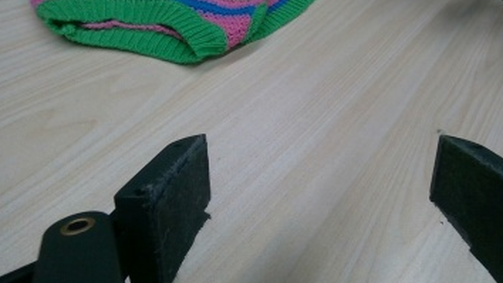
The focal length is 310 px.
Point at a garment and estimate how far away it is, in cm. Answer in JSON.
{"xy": [169, 6], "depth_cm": 21.7}
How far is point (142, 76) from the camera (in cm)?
19.5
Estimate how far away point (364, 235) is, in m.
0.156
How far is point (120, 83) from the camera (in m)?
0.188
